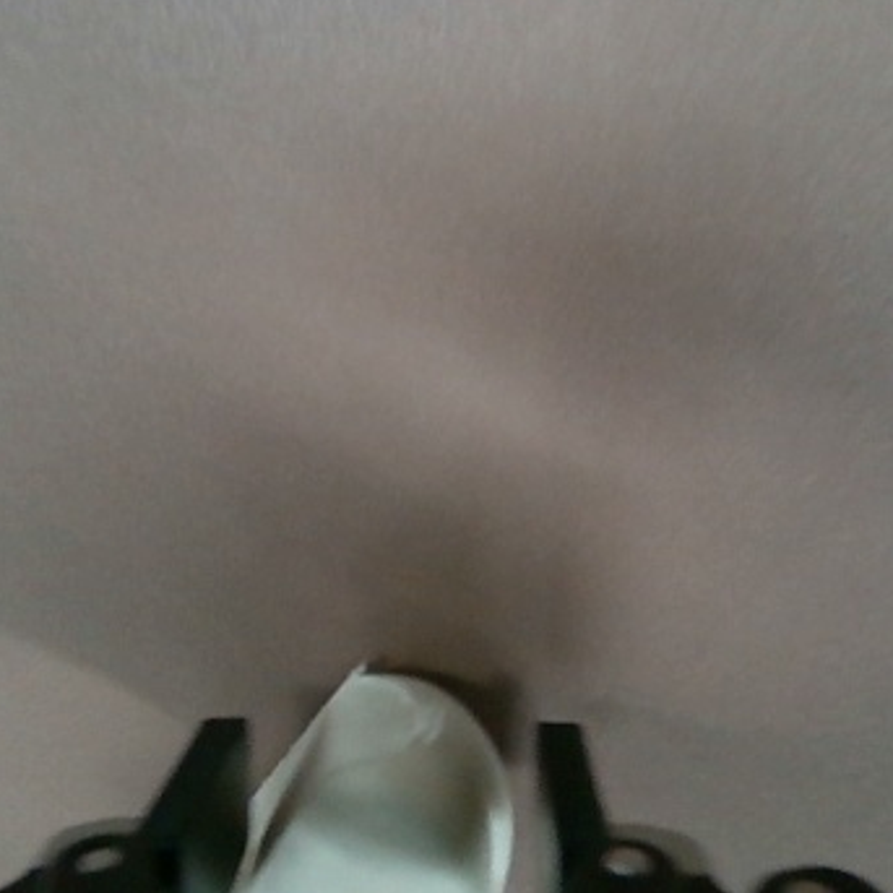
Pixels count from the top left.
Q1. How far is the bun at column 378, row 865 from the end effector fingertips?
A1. 3.1 centimeters

